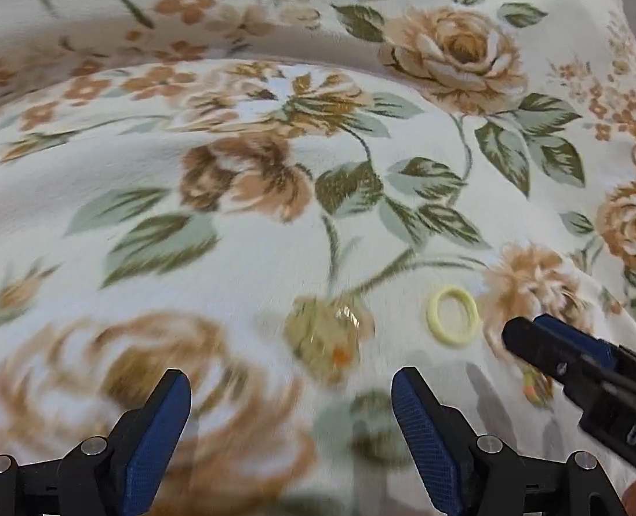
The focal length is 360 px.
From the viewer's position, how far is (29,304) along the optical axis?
0.438ft

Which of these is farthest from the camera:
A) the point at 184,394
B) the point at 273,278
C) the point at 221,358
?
the point at 273,278

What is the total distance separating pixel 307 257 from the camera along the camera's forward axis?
7.83 inches

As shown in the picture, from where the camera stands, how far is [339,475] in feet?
0.448

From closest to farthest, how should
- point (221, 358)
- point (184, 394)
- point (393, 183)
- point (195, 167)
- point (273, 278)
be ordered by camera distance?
1. point (184, 394)
2. point (221, 358)
3. point (273, 278)
4. point (195, 167)
5. point (393, 183)

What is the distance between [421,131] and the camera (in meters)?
0.299

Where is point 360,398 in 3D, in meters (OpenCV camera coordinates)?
(0.021, 0.067, 0.161)

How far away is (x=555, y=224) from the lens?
327 mm

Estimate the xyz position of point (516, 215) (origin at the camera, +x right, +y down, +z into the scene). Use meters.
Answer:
(0.187, -0.043, 0.298)

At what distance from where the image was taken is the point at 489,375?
0.190 meters

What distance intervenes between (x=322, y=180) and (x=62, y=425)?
0.207m

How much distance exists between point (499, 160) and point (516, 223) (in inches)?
3.32

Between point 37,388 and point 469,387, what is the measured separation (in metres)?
0.223

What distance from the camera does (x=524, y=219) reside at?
0.986 ft

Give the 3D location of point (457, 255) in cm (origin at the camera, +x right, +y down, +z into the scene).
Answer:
(9.8, -0.3, 23.7)

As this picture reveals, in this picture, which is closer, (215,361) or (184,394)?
(184,394)

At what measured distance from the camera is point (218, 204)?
0.201 metres

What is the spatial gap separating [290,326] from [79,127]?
0.634 ft

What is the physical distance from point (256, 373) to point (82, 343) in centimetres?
8.3

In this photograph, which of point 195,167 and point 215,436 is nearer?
point 215,436

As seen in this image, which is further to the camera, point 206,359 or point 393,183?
point 393,183

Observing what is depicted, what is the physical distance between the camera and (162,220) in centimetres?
18.4

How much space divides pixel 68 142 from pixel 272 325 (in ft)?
0.588
